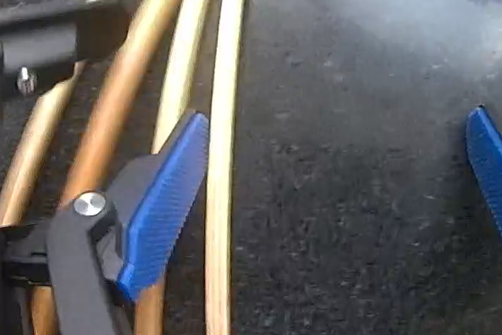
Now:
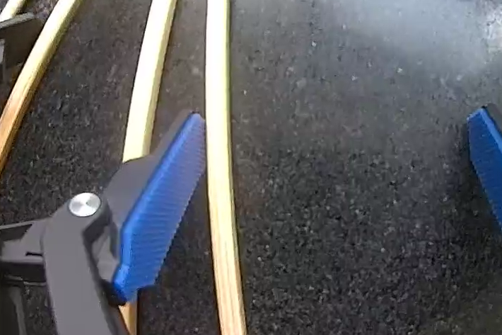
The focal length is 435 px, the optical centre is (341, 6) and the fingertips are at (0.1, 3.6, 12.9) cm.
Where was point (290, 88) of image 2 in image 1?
[296, 87]
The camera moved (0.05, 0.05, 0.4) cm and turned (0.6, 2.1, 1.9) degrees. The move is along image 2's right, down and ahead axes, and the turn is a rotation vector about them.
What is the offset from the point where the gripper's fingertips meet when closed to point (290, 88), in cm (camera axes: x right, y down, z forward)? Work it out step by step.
Match in image 1: (296, 87)
Lens distortion: small
Without the rotation = (296, 87) rotated by (-0.6, -2.1, -1.9) degrees = (283, 94)
Shift in x = 283 − 290 = -7 px, too small to triangulate
Depth by eye ≈ 12.7 cm
Right of the camera = (x − centre x) × depth ÷ focal length = (290 − 341) × 12.7 ÷ 435 = -1.5 cm
Down from the camera = (y − centre y) × depth ÷ focal length = (88 − 6) × 12.7 ÷ 435 = 2.4 cm
Offset = (right, down, depth) − fingertips = (-1.5, 2.4, 12.7) − (0.1, 3.6, 12.9) = (-1.6, -1.2, -0.2) cm
Is that point where the fingertips would close? maybe
